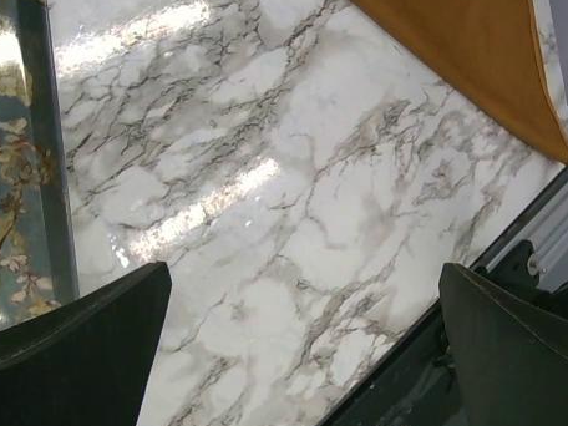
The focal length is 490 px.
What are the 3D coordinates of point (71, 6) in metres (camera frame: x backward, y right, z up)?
(-0.293, -0.124, 0.121)

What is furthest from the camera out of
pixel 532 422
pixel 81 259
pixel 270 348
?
pixel 270 348

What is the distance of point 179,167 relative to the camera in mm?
340

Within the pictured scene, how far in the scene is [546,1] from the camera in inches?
23.02

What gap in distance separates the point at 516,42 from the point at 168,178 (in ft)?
1.469

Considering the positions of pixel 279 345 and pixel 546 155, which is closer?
pixel 279 345

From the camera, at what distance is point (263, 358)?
1.297ft

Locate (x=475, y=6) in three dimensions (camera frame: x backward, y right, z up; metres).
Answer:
(-0.502, 0.204, 0.220)

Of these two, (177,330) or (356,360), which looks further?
(356,360)

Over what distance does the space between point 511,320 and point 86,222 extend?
0.899 ft

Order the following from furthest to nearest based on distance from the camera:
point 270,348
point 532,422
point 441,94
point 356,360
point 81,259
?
point 441,94
point 356,360
point 270,348
point 81,259
point 532,422

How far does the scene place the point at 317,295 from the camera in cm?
42.0

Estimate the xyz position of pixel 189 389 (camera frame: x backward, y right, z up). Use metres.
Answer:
(-0.362, -0.068, -0.129)

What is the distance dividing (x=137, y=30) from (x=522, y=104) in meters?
0.460

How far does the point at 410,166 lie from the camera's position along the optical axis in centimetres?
47.0

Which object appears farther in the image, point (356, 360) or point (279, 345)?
point (356, 360)

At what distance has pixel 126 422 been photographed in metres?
0.122

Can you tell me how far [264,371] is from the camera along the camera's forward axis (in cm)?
39.8

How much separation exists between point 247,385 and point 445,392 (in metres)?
0.264

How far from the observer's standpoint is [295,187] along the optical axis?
15.59 inches

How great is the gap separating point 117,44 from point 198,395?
0.818 ft

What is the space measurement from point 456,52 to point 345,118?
6.61 inches

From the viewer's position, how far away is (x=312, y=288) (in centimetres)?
41.7
